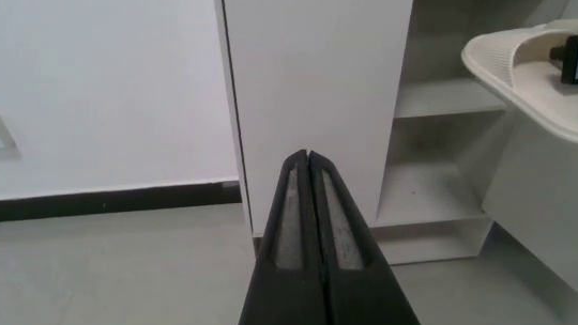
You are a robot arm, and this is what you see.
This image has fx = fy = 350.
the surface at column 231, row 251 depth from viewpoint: 69cm
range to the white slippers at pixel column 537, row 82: 32cm
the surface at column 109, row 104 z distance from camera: 65cm
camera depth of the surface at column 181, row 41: 61cm
